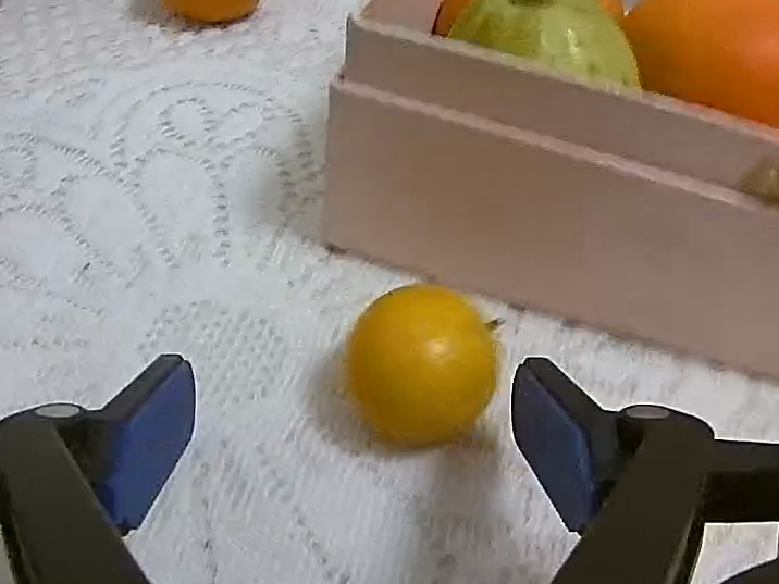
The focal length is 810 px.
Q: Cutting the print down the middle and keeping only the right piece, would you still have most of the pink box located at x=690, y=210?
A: Yes
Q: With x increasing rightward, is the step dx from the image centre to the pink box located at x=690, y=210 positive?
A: Yes
